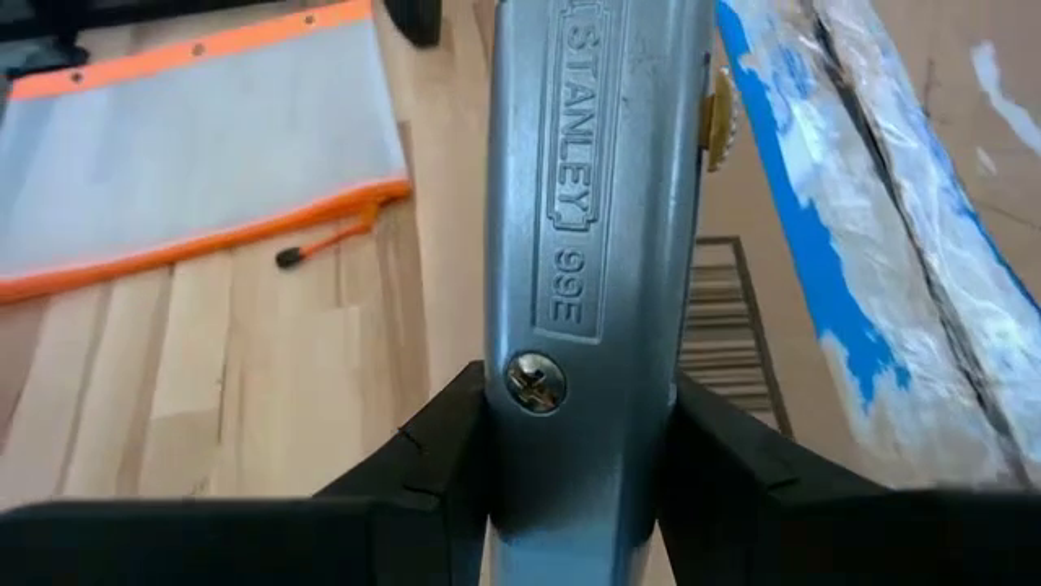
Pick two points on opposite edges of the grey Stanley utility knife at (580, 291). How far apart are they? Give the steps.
True size ~ 2.9 cm
Edge pixels: (485, 287), (685, 296)
Size in the image = sqrt((685 - 485)**2 + (296 - 287)**2) = 200 px
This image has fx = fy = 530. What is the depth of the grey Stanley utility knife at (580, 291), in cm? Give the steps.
Depth = focal length * true size / size in the image = 530 * 2.9 / 200 = 7.7 cm
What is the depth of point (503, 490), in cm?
8.7
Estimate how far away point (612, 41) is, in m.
0.07
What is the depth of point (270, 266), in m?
0.38
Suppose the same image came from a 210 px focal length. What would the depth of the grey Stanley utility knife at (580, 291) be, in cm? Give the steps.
Depth = focal length * true size / size in the image = 210 * 2.9 / 200 = 3.0 cm
